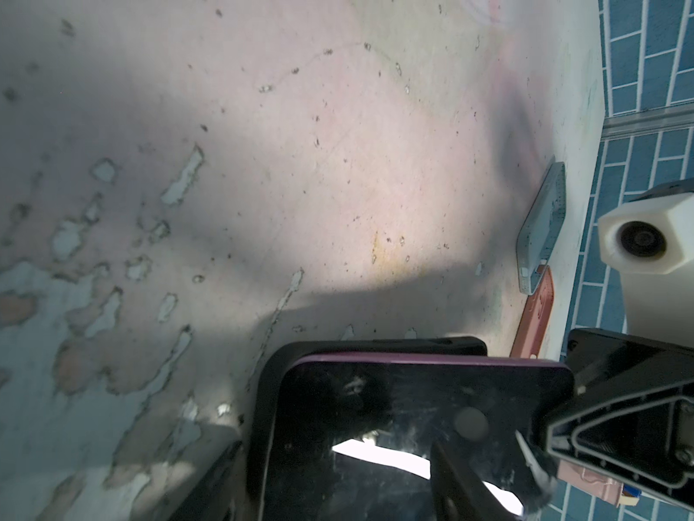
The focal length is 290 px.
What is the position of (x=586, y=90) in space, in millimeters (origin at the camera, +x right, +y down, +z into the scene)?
(356, -234, 470)

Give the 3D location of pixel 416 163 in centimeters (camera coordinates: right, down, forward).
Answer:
(3.4, -4.4, 15.2)

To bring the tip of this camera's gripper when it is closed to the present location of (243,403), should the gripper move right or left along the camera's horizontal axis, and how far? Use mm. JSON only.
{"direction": "left", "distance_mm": 30}

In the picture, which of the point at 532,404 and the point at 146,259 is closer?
the point at 146,259

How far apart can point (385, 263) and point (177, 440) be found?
101 mm

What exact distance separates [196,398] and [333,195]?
0.08 m

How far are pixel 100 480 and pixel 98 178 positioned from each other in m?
0.07

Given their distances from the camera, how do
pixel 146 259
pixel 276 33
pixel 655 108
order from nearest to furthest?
pixel 146 259, pixel 276 33, pixel 655 108

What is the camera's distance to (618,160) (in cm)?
67.3

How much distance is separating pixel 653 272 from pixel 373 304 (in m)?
0.12

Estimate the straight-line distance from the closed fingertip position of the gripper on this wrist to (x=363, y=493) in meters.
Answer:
0.02

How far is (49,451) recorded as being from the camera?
2.26 inches

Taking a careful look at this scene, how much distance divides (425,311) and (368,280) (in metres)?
0.06

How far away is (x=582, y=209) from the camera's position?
23.44 inches

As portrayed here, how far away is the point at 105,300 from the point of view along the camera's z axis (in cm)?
6.4

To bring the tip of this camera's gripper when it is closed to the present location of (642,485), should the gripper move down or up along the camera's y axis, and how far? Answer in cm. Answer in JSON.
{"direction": "down", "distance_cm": 3.9}

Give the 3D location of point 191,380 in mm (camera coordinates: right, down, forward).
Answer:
(-44, 31, 78)

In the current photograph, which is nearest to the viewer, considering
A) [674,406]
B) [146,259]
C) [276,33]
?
[146,259]

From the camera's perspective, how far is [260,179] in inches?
3.56

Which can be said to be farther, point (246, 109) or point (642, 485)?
point (642, 485)

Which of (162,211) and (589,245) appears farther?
(589,245)

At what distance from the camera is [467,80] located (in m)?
0.18

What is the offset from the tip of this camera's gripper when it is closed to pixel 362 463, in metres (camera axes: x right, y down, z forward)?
(0.009, 0.006, 0.004)

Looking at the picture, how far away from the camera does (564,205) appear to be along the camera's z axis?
397mm

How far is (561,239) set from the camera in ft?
1.53

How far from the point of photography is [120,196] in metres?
0.07

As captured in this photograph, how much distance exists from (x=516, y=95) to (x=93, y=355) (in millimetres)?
302
